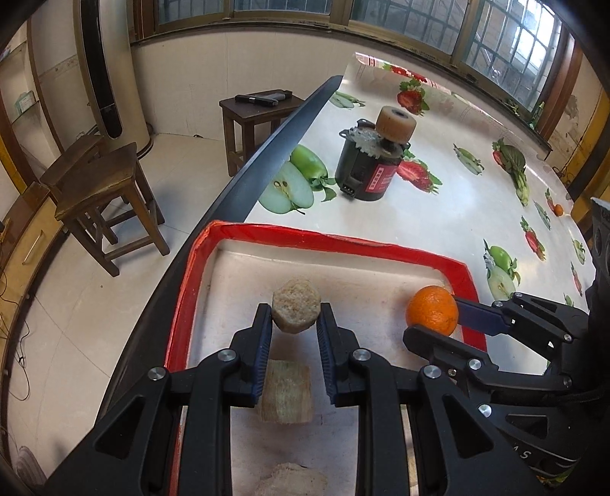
From where the picture was taken, the spot at (141, 135) is about 51.9 inches away.
The depth of the spot at (442, 92) is 13.1 inches.
The distance between the lens and the spot at (260, 363) is 3.1 inches.
Of the spot at (448, 77) and the spot at (241, 275), the one nearer the lens is the spot at (241, 275).
The spot at (323, 283) has a depth from the camera of 6.2 inches.
Relative to the camera, the spot at (196, 164) sits at a depth of 54.1 inches.
